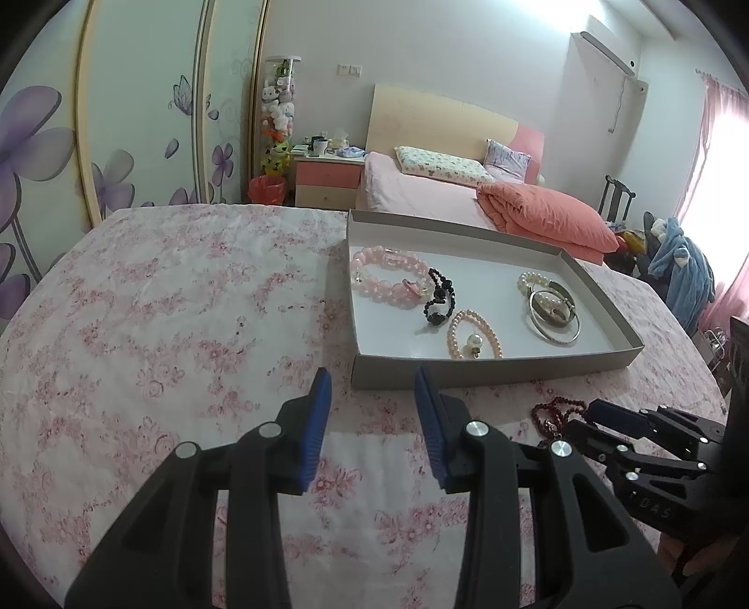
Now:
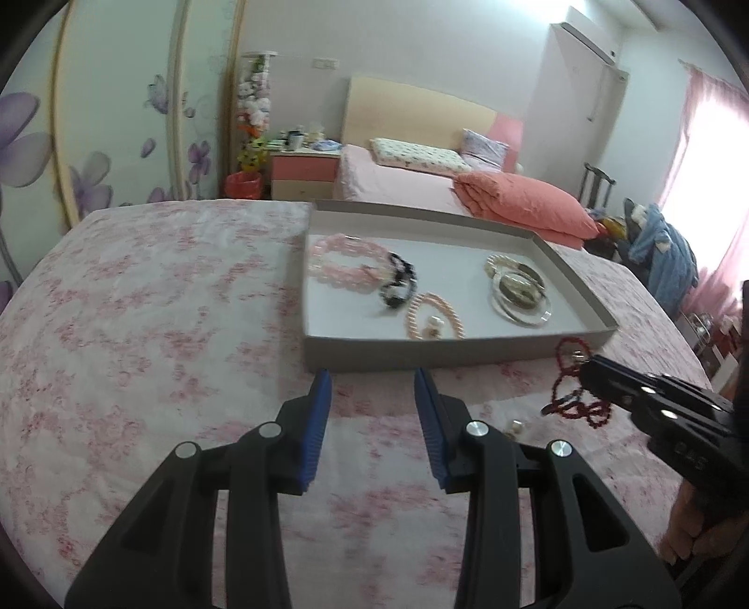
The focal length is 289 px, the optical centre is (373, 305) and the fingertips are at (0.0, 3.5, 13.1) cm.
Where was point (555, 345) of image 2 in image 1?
[586, 364]
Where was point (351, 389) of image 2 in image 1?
[396, 406]
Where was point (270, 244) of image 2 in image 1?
[307, 254]
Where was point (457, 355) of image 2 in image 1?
[496, 374]
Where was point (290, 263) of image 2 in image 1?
[330, 274]
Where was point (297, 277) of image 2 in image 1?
[339, 290]
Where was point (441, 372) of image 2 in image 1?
[480, 390]
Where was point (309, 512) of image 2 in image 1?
[354, 529]
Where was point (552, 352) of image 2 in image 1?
[582, 371]
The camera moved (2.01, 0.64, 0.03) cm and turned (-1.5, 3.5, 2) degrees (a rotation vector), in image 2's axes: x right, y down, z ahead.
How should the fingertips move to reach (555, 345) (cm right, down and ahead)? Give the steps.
Same point in image 1: (586, 364)
Lens distortion: too large to triangulate
Depth by eye ≈ 21.3 cm
Right of the camera ≈ 15.9 cm
Down from the camera ≈ 3.4 cm
From the fingertips = (right, down, depth) - fingertips = (15.9, 3.4, 21.3) - (0.0, 3.5, 13.1) = (15.9, -0.1, 8.2) cm
Would the fingertips close on that exact spot? no
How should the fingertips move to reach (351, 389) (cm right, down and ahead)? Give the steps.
Same point in image 1: (396, 406)
Lens distortion: small
With the camera's turn undone = (396, 406) rotated by (1.5, -3.5, -2) degrees = (382, 397)
Parallax in x = 382 - 351 = 31 px
Pixels from centre = 382 - 373 = 9 px
Depth = (focal length · move right - pixels from centre · move ahead) / parallax = (289 · 2.01 - 9 · 0.03) / 31 = (580.89 - 0.27) / 31 = 580.62 / 31 = 18.7 cm
Right of the camera ≈ -1.4 cm
Down from the camera ≈ 5.6 cm
From the fingertips = (right, down, depth) - fingertips = (-1.4, 5.6, 18.7) - (0.0, 3.5, 13.1) = (-1.4, 2.1, 5.6) cm
Would the fingertips close on that exact spot? no
